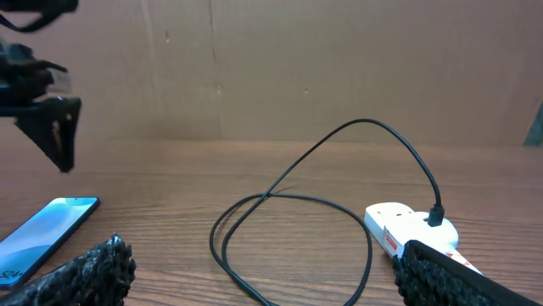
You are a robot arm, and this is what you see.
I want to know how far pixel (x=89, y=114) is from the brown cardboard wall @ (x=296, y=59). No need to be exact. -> 51 cm
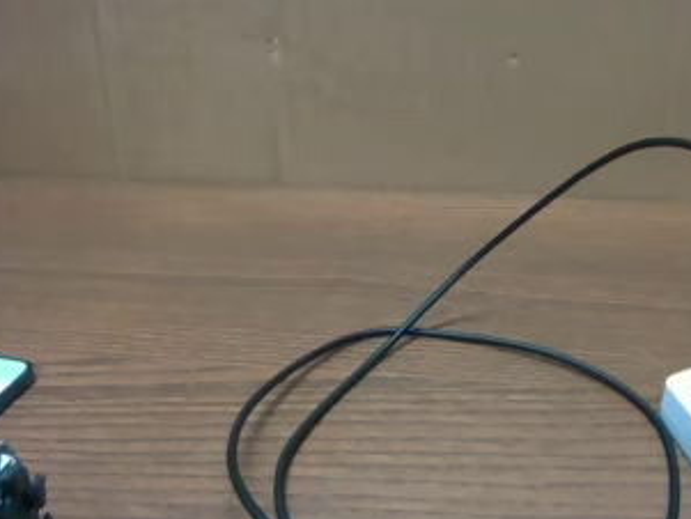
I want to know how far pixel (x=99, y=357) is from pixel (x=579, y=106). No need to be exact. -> 40 cm
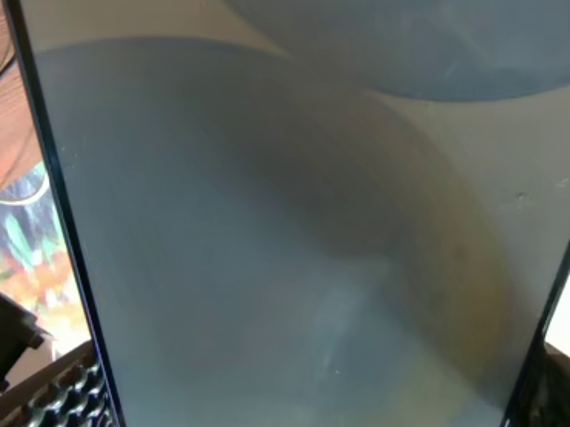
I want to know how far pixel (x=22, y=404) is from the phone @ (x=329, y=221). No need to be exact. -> 5 cm
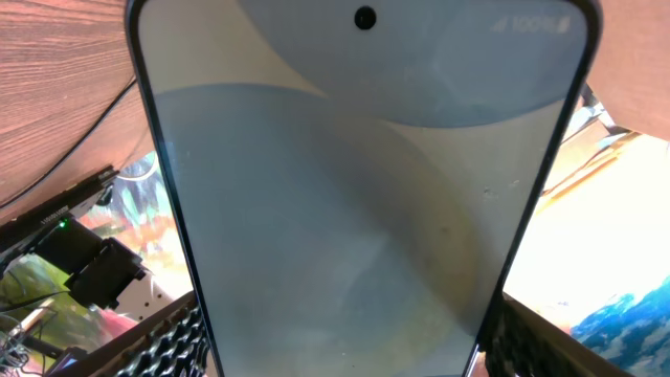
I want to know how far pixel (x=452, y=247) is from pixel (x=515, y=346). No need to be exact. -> 3 cm
